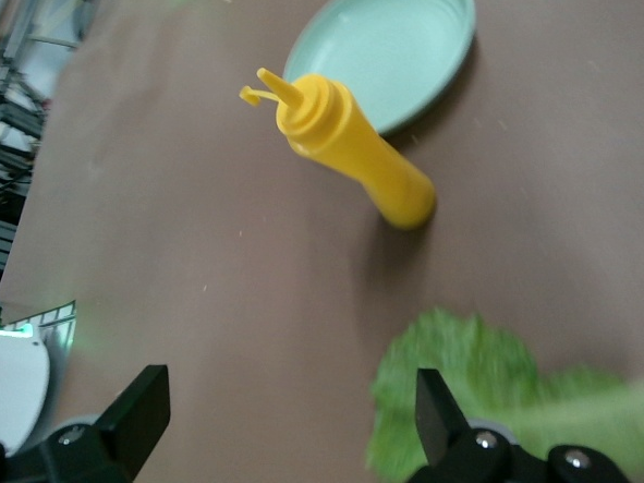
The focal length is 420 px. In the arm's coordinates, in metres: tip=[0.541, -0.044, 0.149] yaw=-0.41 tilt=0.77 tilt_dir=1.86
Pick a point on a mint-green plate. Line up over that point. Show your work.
Mint-green plate: pixel (392, 36)
Spot straight below the gripper: (430, 393)
Gap right in the image ≈ 0.006 m, after correcting for the viewing angle (in raw pixels, the point is left of the landing spot)
Gap up in the image ≈ 0.330 m
Image right, in the arm's axes = (cos(yaw), sin(yaw)) = (cos(-0.41), sin(-0.41)) = (0.917, -0.399)
Image up, in the arm's axes = (-sin(yaw), cos(yaw)) = (0.399, 0.917)
Move = gap right × image right + gap up × image up = 0.006 × (0.917, -0.399) + 0.330 × (0.399, 0.917) = (0.137, 0.300) m
Goal = tip + move = (0.541, -0.044) + (0.137, 0.300) = (0.678, 0.256) m
Length of the move = √(0.137² + 0.300²) = 0.330 m
Lined up before the move (within 0.02 m)? 0.330 ≥ 0.02, so no
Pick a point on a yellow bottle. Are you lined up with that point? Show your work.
Yellow bottle: pixel (325, 125)
Spot straight below the gripper: (430, 393)
Gap right in the image ≈ 0.018 m, after correcting for the viewing angle (in raw pixels, the point is left of the landing spot)
Gap up in the image ≈ 0.112 m
Image right, in the arm's axes = (cos(yaw), sin(yaw)) = (cos(-0.41), sin(-0.41)) = (0.917, -0.399)
Image up, in the arm's axes = (-sin(yaw), cos(yaw)) = (0.399, 0.917)
Move = gap right × image right + gap up × image up = 0.018 × (0.917, -0.399) + 0.112 × (0.399, 0.917) = (0.061, 0.096) m
Goal = tip + move = (0.541, -0.044) + (0.061, 0.096) = (0.602, 0.052) m
Length of the move = √(0.061² + 0.096²) = 0.114 m
Lined up (within 0.02 m)? 0.114 ≥ 0.02, so no
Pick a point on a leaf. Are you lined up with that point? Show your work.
Leaf: pixel (579, 406)
Spot straight below the gripper: (430, 393)
Gap right in the image ≈ 0.088 m
Gap up in the image ≈ -0.011 m
Image right, in the arm's axes = (cos(yaw), sin(yaw)) = (cos(-0.41), sin(-0.41)) = (0.917, -0.399)
Image up, in the arm's axes = (-sin(yaw), cos(yaw)) = (0.399, 0.917)
Move = gap right × image right + gap up × image up = 0.088 × (0.917, -0.399) + (-0.011) × (0.399, 0.917) = (0.076, -0.045) m
Goal = tip + move = (0.541, -0.044) + (0.076, -0.045) = (0.617, -0.089) m
Length of the move = √(0.076² + (-0.045)²) = 0.088 m
Lined up (within 0.02 m)? 0.088 ≥ 0.02, so no
